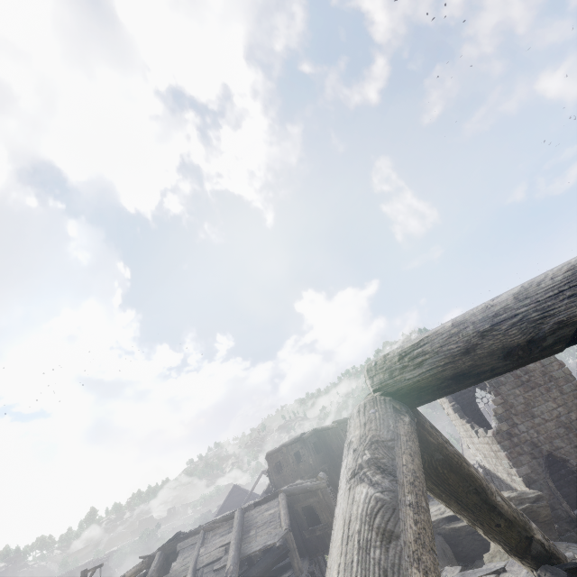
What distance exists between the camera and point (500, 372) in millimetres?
1819

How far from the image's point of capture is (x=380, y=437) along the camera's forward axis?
5.60ft

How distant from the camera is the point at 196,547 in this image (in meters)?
14.3

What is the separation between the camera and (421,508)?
1352 millimetres

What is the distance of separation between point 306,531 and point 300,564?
2.27 meters

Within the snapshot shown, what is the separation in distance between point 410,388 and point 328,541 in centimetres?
1757

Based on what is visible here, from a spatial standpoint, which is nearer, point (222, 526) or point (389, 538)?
point (389, 538)

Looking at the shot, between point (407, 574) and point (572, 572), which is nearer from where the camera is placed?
point (407, 574)

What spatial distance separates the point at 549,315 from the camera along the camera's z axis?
1.61 meters

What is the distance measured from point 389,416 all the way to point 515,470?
65.7ft

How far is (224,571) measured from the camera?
12.4 m

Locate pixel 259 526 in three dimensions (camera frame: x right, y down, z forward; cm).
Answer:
(-144, 1171, 1423)

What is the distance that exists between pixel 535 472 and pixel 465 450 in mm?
29183

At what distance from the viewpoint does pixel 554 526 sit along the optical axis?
13.3 meters

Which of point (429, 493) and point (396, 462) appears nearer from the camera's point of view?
point (396, 462)

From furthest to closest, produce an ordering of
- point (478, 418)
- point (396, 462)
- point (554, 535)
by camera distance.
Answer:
1. point (478, 418)
2. point (554, 535)
3. point (396, 462)

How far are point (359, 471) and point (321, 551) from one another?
17886 mm

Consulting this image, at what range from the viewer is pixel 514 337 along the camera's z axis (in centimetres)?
168

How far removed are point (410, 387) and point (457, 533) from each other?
60.0ft

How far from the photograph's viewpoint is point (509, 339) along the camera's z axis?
169 centimetres

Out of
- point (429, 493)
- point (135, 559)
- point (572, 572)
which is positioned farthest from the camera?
point (135, 559)

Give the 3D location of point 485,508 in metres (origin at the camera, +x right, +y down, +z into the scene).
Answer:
(1.76, 1.97, 2.58)

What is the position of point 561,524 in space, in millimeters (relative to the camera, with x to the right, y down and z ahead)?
(13441, 11619, 14219)
